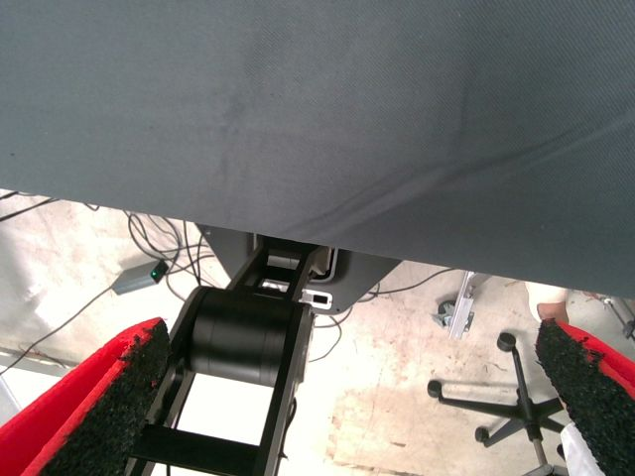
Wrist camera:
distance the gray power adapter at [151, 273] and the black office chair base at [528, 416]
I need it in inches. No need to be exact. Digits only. 63
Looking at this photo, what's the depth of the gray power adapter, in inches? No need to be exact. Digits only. 58
